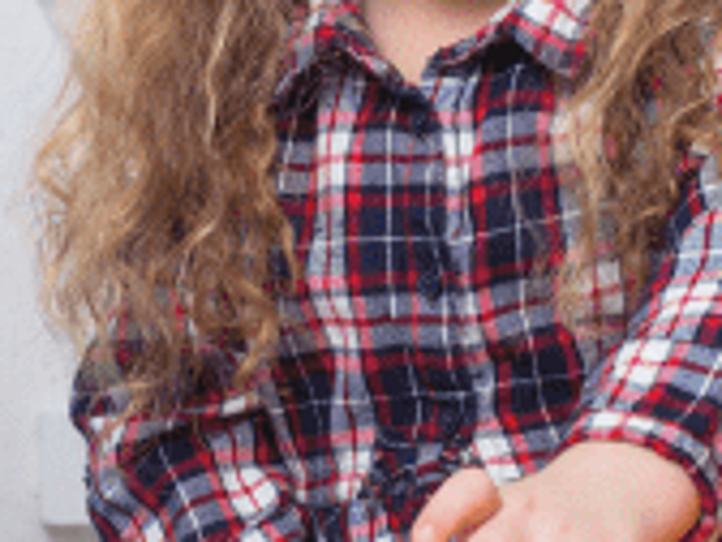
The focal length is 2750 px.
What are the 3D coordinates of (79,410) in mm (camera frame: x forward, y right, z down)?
(1309, -134, 67)

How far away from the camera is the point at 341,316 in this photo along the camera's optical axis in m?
1.22

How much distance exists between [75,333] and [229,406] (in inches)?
5.8

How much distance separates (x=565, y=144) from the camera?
1.17m

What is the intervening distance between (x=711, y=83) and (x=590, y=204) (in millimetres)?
71

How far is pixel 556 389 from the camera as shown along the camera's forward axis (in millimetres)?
1204

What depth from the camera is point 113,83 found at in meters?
1.27

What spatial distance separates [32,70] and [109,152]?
0.55 m

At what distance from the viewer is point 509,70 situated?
1216 millimetres

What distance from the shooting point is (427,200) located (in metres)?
1.21

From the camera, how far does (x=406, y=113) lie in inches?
48.2

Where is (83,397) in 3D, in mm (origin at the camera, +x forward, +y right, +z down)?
(1310, -132, 61)

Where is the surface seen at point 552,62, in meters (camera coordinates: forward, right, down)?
(1.18, 0.08, -0.09)

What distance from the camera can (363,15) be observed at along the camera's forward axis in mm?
1251

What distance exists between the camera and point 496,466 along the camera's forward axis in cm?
118
